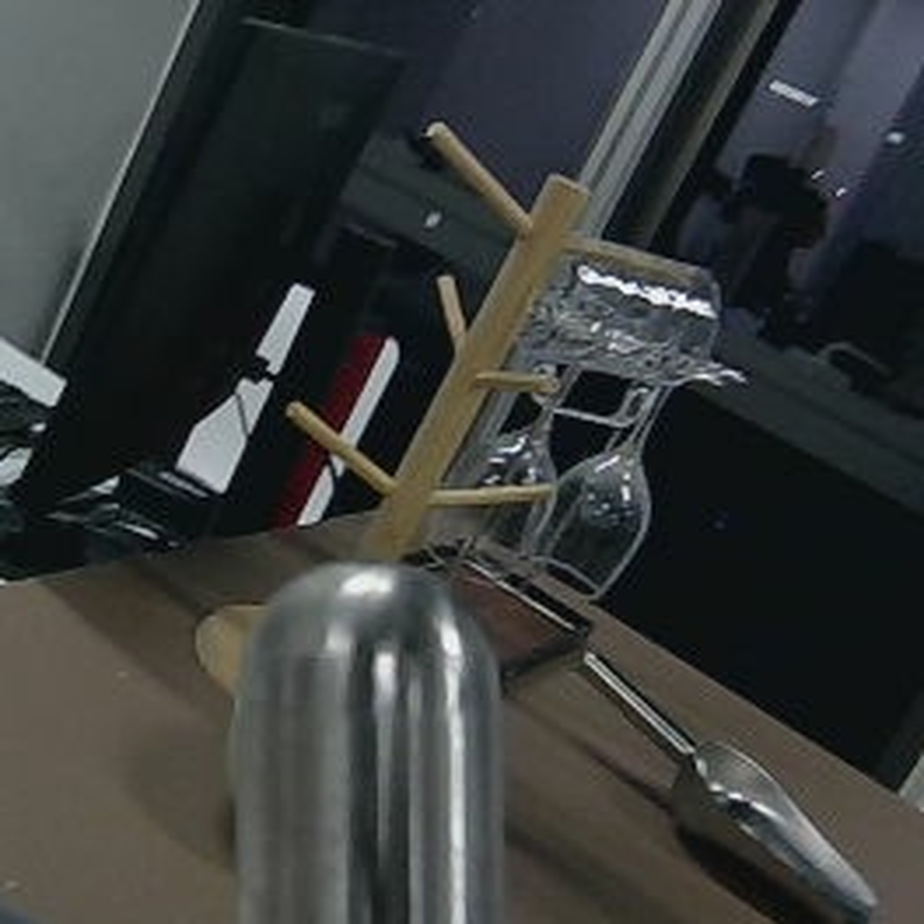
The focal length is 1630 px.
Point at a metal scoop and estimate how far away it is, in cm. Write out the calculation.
Location: (729, 803)
Edge pixels: (693, 838), (747, 760)
Span in pixels = sqrt((747 - 693)**2 + (838 - 760)**2) = 95 px
Real span ~ 6.1 cm
Distance = focal length * real span / span in pixels = 1630 * 6.1 / 95 = 104.7 cm
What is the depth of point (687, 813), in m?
1.020
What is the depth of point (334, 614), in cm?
13.6
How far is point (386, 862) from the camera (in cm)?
12.9
